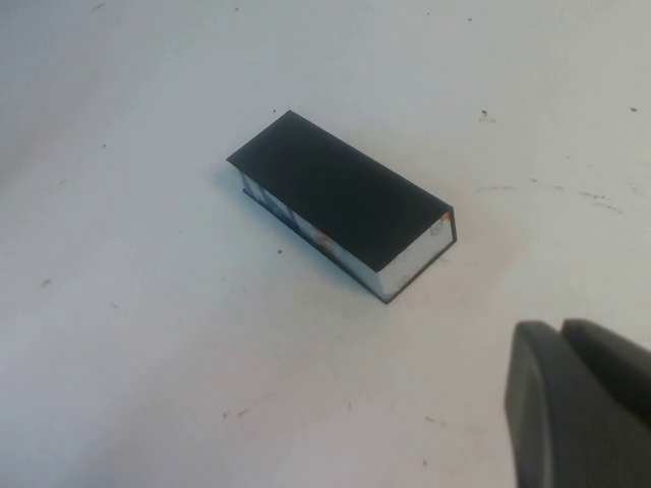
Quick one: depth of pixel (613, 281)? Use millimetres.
about 371 millimetres
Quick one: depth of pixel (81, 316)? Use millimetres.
about 454 millimetres
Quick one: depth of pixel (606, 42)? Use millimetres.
about 501 millimetres
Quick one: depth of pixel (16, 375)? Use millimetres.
about 435 millimetres
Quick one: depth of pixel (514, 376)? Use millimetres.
about 120 millimetres
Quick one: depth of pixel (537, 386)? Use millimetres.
about 99 millimetres
